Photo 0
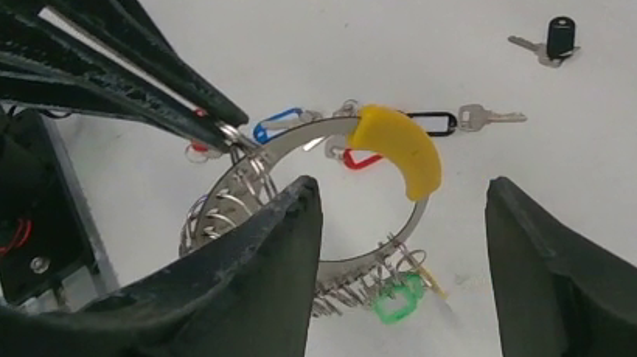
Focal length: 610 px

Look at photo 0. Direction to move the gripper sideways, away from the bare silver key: left.
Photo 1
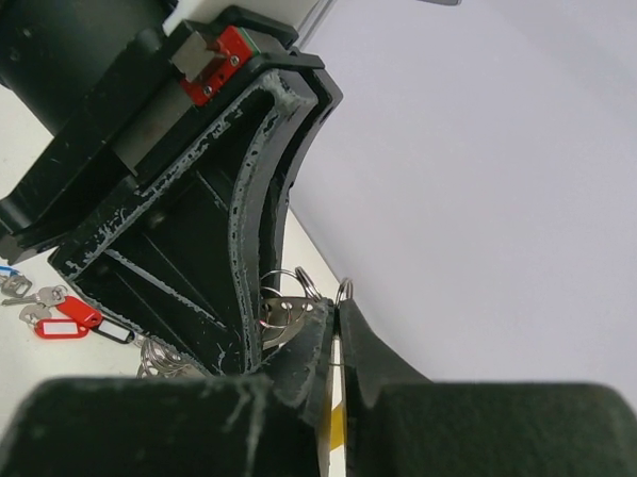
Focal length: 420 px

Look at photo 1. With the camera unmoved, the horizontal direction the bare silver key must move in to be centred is right.
